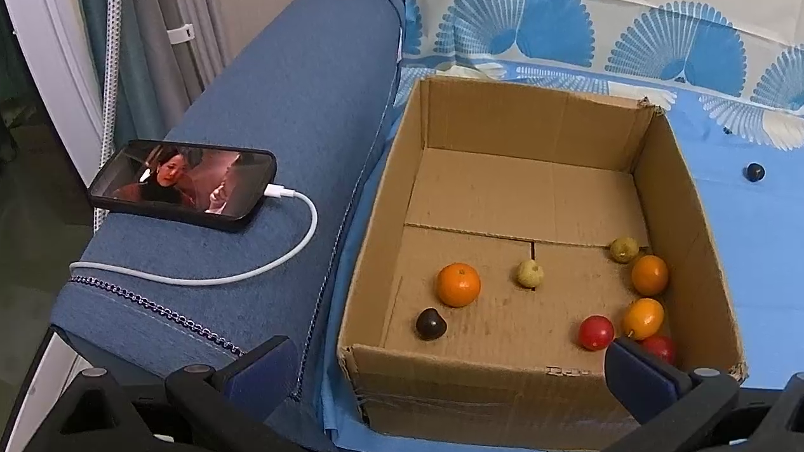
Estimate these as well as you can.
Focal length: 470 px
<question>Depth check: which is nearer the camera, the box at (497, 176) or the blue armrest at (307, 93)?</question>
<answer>the blue armrest</answer>
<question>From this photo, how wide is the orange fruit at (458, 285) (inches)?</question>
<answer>approx. 1.5 inches</answer>
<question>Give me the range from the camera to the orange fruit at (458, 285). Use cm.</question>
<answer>approx. 40.3 centimetres</answer>
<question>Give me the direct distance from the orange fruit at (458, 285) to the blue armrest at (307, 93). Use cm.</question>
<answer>approx. 24.5 centimetres</answer>
